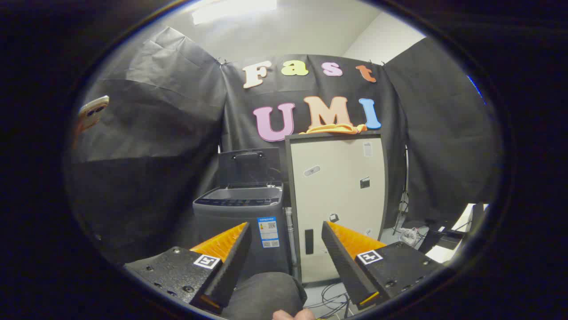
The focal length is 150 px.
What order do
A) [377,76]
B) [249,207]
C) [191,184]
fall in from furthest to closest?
[377,76]
[191,184]
[249,207]

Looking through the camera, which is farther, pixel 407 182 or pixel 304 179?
pixel 407 182

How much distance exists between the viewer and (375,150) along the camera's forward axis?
1.471 feet

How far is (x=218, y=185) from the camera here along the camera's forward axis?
2.698ft

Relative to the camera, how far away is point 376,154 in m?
0.45

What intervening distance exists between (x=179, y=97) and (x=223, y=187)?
0.63 meters

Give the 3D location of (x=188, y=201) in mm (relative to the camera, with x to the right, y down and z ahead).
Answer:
(-540, 219, 635)

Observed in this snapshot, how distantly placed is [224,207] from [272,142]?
0.68 metres

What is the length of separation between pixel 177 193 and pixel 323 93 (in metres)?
1.19

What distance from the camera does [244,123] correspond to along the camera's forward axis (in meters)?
1.00

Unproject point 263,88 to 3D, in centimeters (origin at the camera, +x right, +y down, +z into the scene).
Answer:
(-18.6, -68.5, 97.0)

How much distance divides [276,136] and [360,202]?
29.74 inches

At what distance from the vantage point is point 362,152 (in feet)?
1.48

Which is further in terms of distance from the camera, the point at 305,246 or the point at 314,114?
the point at 314,114

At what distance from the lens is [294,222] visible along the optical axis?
47.5 cm

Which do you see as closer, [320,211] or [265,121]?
[320,211]

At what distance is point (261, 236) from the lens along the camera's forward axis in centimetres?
43.1

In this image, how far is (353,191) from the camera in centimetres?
45.9

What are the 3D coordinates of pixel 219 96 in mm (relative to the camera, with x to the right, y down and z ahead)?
(-509, -590, 884)

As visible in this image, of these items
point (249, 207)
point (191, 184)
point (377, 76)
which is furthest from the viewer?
point (377, 76)

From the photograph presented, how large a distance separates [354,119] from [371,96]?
1.090 ft

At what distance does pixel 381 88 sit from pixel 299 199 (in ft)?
4.26

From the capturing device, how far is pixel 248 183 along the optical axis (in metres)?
0.77
